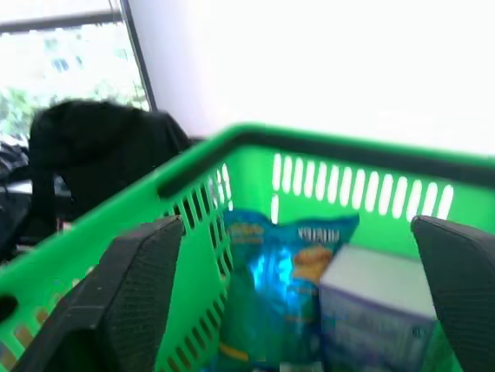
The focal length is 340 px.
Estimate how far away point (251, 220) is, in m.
0.339
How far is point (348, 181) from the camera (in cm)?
32.7
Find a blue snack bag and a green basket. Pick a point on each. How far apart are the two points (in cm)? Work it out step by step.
Blue snack bag: pixel (270, 322), depth ≈ 31.8 cm
Green basket: pixel (286, 174), depth ≈ 36.0 cm
Difference across the image ≈ 14.2 cm
Depth difference = 36.0 − 31.8 = 4.2 cm
Total distance = √(difference across the image² + depth difference²) = √(14.2² + 4.2²) = 14.8 cm
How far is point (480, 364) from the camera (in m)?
0.072
